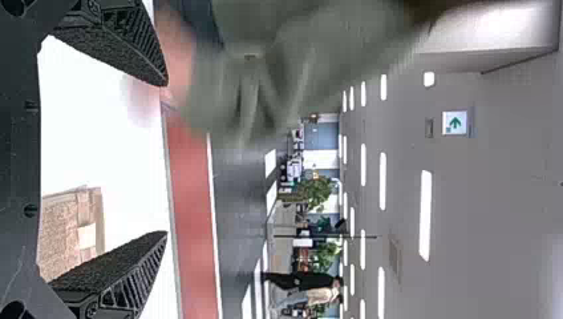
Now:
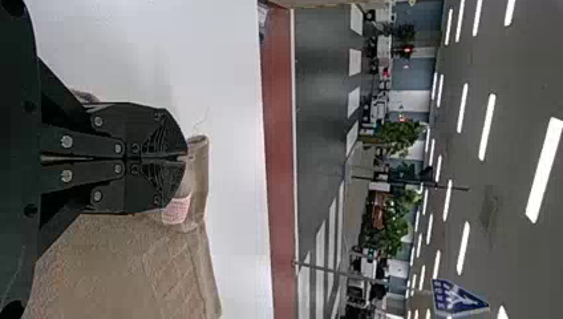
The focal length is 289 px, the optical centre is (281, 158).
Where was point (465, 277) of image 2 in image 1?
out of view
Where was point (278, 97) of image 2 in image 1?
[194, 164]
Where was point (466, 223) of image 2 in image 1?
[380, 269]
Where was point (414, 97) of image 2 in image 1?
[325, 156]
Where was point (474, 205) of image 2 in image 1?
[384, 250]
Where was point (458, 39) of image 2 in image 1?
[353, 108]
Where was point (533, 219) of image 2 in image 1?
[425, 258]
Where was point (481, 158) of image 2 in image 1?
[382, 208]
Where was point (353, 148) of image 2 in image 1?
[274, 207]
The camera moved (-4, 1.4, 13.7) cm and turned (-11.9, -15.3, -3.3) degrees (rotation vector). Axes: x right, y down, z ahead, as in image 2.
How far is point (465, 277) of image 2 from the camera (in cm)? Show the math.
Same point in image 1: out of view, so can't triangulate
Depth ≈ 591.6 cm
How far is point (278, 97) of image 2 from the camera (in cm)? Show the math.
Same point in image 1: (194, 164)
Lens distortion: small
With the camera's turn undone = (194, 164) rotated by (11.9, 15.3, 3.3) degrees = (275, 101)
Parallax in y = 101 - 97 = 4 px, too small to triangulate
Depth ≈ 273.3 cm
